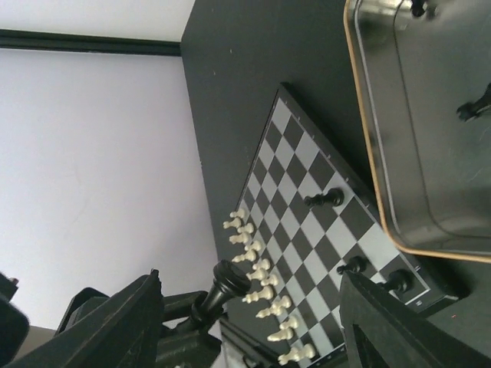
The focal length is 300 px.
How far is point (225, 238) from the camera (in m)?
0.646
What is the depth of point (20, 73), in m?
0.685
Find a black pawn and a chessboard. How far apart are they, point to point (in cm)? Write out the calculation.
Black pawn: pixel (334, 197), depth ~ 28.9 cm
Chessboard: pixel (305, 241), depth ~ 35.6 cm
Offset across the image ~ 5.7 cm
Depth offset = 35.6 - 28.9 = 6.7 cm
Straight-line distance = sqrt(offset across the image**2 + depth offset**2) = sqrt(5.7**2 + 6.7**2) = 8.8 cm
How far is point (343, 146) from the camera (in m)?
0.302
